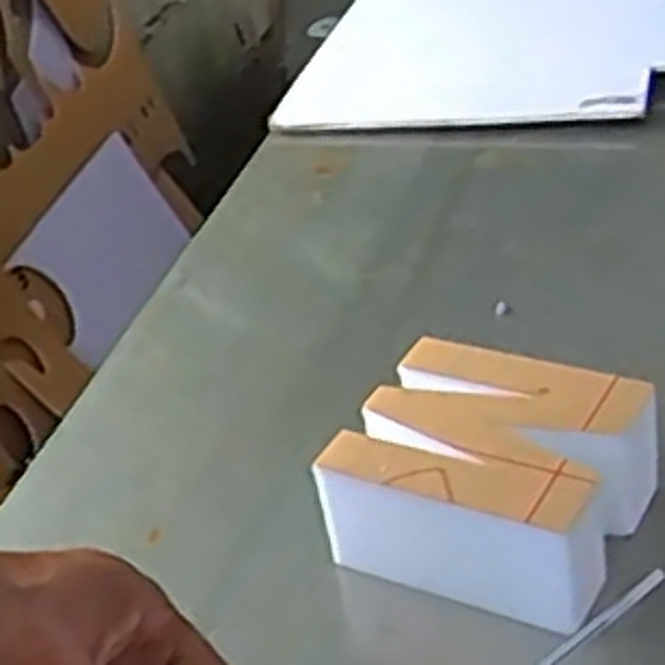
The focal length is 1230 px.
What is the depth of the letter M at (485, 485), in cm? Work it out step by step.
Opposite edges: (338, 432), (638, 526)
Actual size ≈ 9.8 cm
Size in the image = √((638 − 338)² + (526 − 432)²) = 314 px
Distance from the camera = focal length × actual size / size in the image = 1230 × 9.8 / 314 = 38.4 cm
